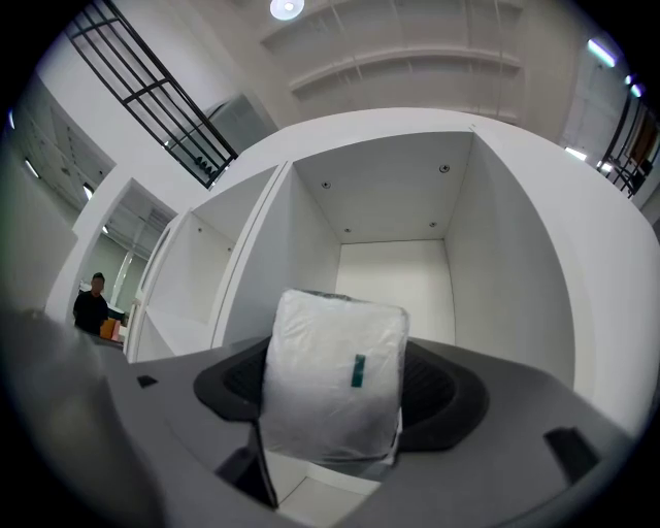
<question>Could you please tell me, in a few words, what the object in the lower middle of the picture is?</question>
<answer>A white plastic-wrapped package</answer>
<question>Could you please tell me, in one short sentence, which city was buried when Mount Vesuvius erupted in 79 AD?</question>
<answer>The Roman city of Pompeii was buried, along with nearby towns such as Herculaneum.</answer>
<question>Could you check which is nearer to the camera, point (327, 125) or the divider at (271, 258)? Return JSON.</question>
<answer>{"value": "divider at (271, 258)"}</answer>
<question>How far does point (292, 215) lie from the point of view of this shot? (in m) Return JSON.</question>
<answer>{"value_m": 0.213}</answer>
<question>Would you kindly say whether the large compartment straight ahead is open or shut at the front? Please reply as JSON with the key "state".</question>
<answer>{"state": "open"}</answer>
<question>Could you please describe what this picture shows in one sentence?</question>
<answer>A wide-angle view shows a gripper with a white plastic-wrapped package in front of open white compartments, with a person in dark clothing in the background on the left.</answer>
